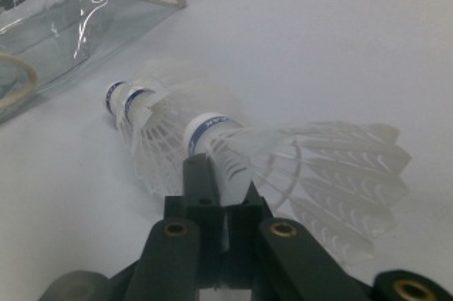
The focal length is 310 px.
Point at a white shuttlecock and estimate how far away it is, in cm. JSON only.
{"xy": [324, 168], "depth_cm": 12.6}
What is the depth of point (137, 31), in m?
0.32
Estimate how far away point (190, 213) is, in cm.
7.8
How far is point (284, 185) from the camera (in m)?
0.13
